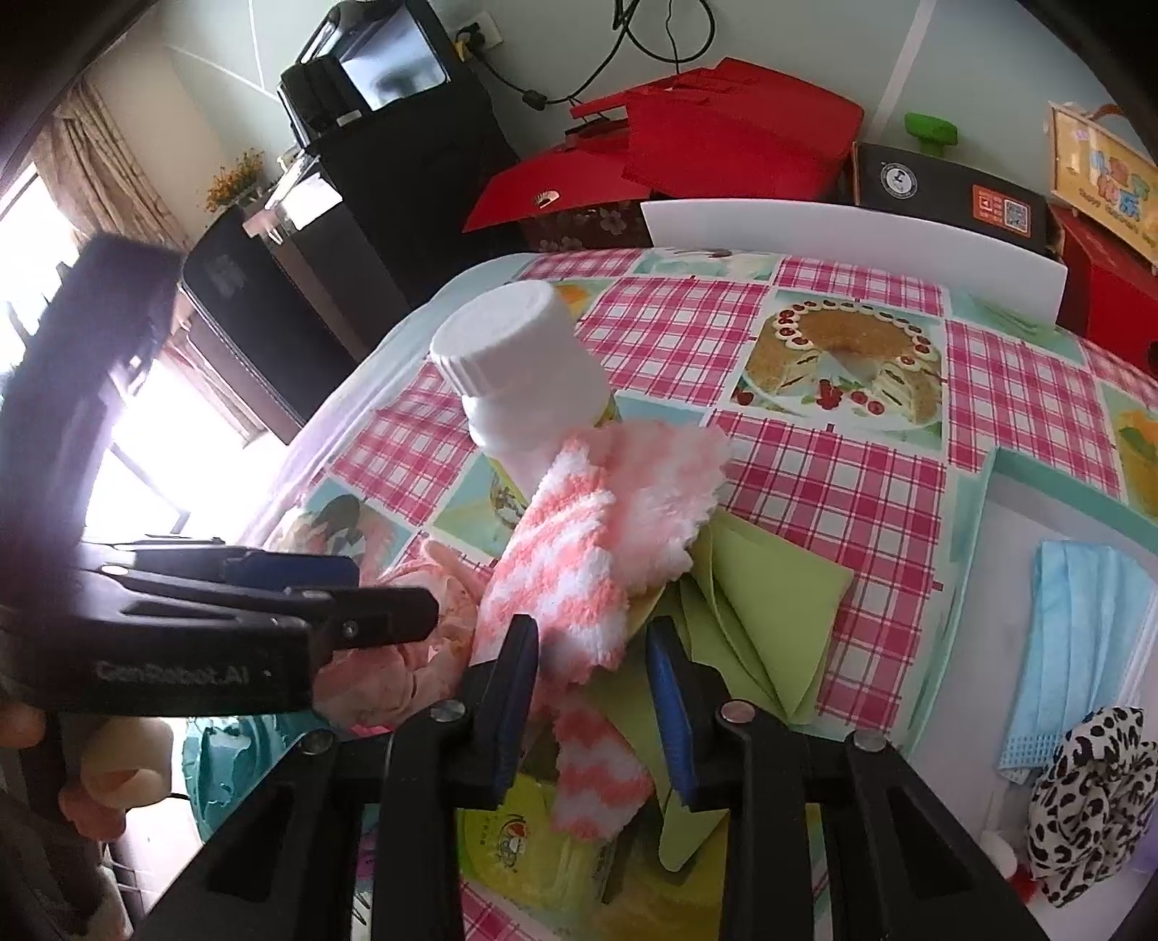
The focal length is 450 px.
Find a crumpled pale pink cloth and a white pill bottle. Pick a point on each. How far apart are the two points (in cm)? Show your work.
Crumpled pale pink cloth: at (391, 667), depth ~ 12.7 cm
White pill bottle: at (529, 384), depth ~ 13.9 cm
Offset across the image ~ 10.1 cm
Depth offset = 13.9 - 12.7 = 1.2 cm
Total distance = sqrt(offset across the image**2 + depth offset**2) = sqrt(10.1**2 + 1.2**2) = 10.2 cm
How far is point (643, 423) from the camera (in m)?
0.160
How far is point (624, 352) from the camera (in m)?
0.266
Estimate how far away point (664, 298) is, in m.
0.282
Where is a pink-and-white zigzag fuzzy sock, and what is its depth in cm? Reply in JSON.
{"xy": [580, 565], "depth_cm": 12.0}
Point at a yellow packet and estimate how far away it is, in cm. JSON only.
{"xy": [522, 840], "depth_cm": 11.0}
